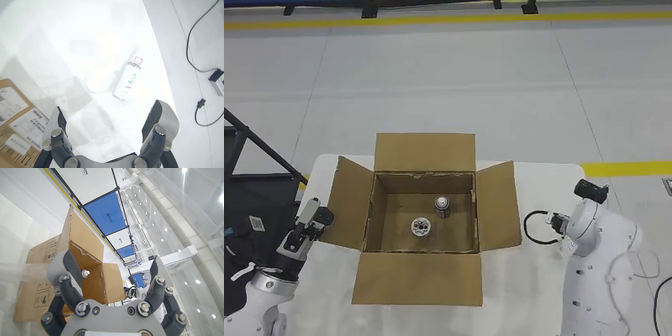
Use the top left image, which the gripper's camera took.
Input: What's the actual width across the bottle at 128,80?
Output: 3.9 cm
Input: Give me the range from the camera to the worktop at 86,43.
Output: 23.1 cm
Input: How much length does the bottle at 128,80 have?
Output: 11.3 cm
